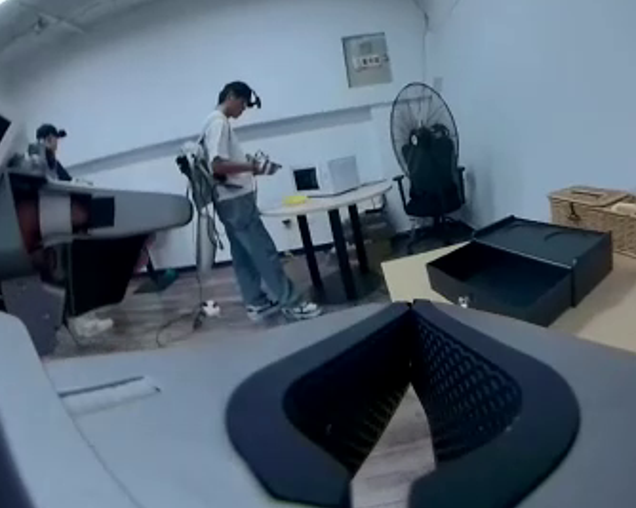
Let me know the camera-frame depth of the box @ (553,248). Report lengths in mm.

Roughly 391 millimeters.

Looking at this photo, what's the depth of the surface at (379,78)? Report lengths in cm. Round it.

Roughly 244 centimeters.

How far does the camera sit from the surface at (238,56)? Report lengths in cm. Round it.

Roughly 255 centimeters.

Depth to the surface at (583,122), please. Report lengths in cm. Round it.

Roughly 77 centimeters.

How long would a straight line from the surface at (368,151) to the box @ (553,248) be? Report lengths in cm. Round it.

Roughly 258 centimeters.

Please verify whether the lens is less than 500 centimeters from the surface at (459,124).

Yes.

